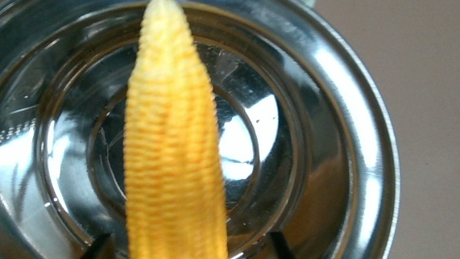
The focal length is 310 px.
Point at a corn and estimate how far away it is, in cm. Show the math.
Location: (173, 177)
Edge pixels: (125, 160), (218, 156)
Size in pixels = sqrt((218 - 125)**2 + (160 - 156)**2) = 93 px
True size ~ 4.4 cm
Depth = focal length * true size / size in pixels = 310 * 4.4 / 93 = 14.7 cm
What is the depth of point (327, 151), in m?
0.19
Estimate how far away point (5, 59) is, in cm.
14.8
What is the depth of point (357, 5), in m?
0.27
